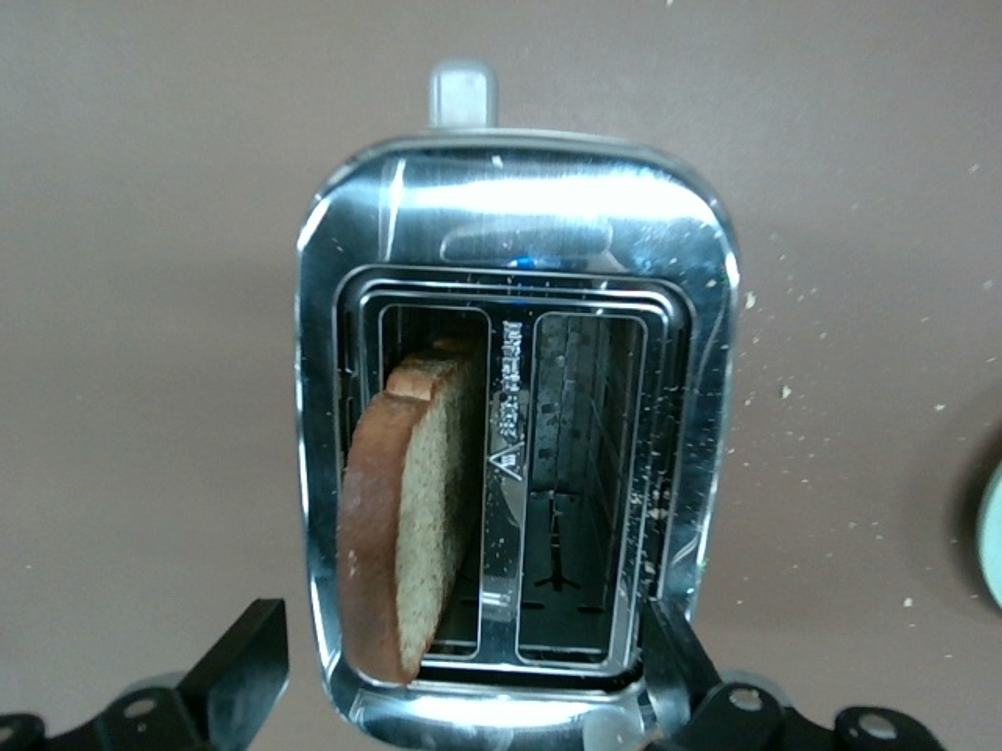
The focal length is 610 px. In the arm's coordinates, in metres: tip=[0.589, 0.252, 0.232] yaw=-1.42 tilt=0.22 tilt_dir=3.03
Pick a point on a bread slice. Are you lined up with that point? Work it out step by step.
Bread slice: pixel (409, 504)
Going straight down, the gripper lands at: (486, 505)
Offset right in the image ≈ -0.021 m
Offset up in the image ≈ 0.017 m
Image right, in the arm's axes = (cos(yaw), sin(yaw)) = (cos(-1.42), sin(-1.42)) = (0.150, -0.989)
Image up, in the arm's axes = (-sin(yaw), cos(yaw)) = (0.989, 0.150)
Move = offset right × image right + offset up × image up = -0.021 × (0.150, -0.989) + 0.017 × (0.989, 0.150) = (0.014, 0.023) m
New position = tip + move = (0.589, 0.252) + (0.014, 0.023) = (0.603, 0.275) m
Length of the move = √(0.014² + 0.023²) = 0.027 m
Lined up (within 0.02 m)? 0.027 ≥ 0.02, so no
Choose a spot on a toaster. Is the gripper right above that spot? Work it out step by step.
Toaster: pixel (583, 251)
Going straight down, the gripper lands at: (486, 505)
Offset right in the image ≈ 0.034 m
Offset up in the image ≈ 0.090 m
Image right, in the arm's axes = (cos(yaw), sin(yaw)) = (cos(-1.42), sin(-1.42)) = (0.150, -0.989)
Image up, in the arm's axes = (-sin(yaw), cos(yaw)) = (0.989, 0.150)
Move = offset right × image right + offset up × image up = 0.034 × (0.150, -0.989) + 0.090 × (0.989, 0.150) = (0.094, -0.020) m
New position = tip + move = (0.589, 0.252) + (0.094, -0.020) = (0.683, 0.232) m
Length of the move = √(0.094² + (-0.020)²) = 0.096 m
Lined up (within 0.02 m)? 0.096 ≥ 0.02, so no
